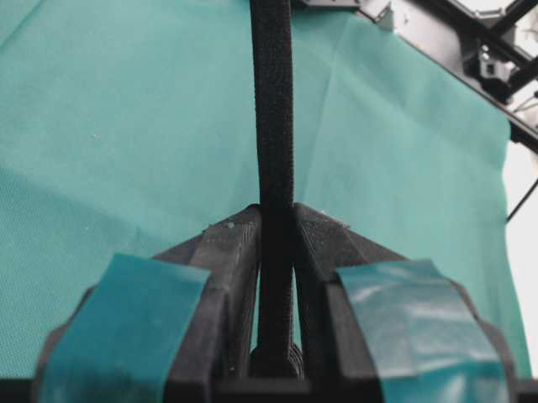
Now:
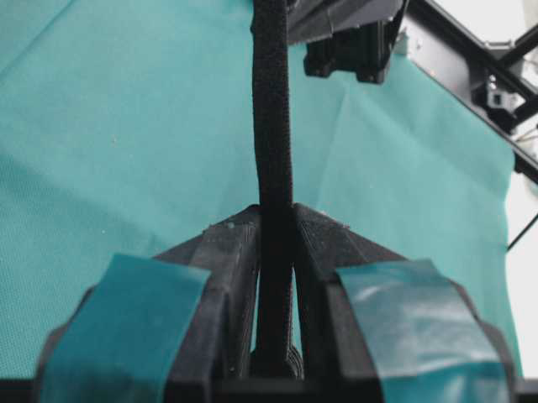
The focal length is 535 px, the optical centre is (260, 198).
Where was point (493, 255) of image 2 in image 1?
[491, 228]
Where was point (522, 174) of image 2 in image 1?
[520, 143]
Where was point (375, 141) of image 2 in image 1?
[364, 120]
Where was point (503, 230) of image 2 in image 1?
[502, 203]
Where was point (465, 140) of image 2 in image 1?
[458, 113]
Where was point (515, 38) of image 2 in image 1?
[505, 6]
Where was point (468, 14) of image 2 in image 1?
out of view
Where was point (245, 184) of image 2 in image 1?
[232, 171]
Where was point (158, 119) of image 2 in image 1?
[139, 112]
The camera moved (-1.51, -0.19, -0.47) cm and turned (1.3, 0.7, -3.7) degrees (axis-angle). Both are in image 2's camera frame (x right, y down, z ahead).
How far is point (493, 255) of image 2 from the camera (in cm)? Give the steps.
Match in image 1: (491, 228)
Lens distortion: small
With the camera's turn undone = (491, 228) rotated by (-1.3, -0.7, 3.7) degrees = (481, 255)
Parallax in x = 481 - 493 = -12 px
Pixels from centre = 481 - 260 = 221 px
Depth = (focal length × move right - pixels from centre × move ahead) / parallax = (535 × (-1.51) - 221 × (-0.47)) / (-12) = (-807.85 - (-103.87)) / (-12) = -703.98 / (-12) = 58.7 cm
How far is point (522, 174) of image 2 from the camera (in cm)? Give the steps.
Match in image 1: (520, 143)
Lens distortion: small
With the camera's turn undone = (520, 143) rotated by (-1.3, -0.7, 3.7) degrees = (514, 172)
Parallax in x = 514 - 522 = -8 px, too small to triangulate
Estimated depth ≈ 76.9 cm
